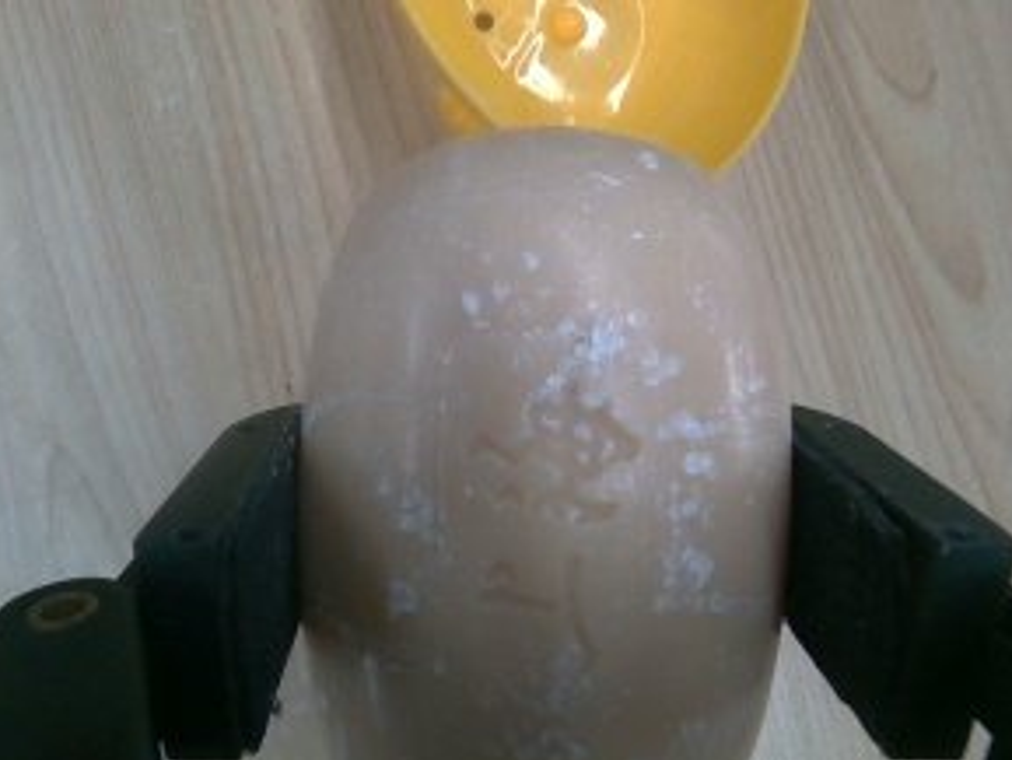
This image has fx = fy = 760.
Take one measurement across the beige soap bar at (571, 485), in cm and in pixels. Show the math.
Actual size ≈ 5.2 cm
Edge pixels: (302, 485), (786, 485)
Size in pixels = 786 - 302 = 484 px
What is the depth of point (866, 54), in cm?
18.3
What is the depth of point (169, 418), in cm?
17.9
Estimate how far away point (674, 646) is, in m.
0.08
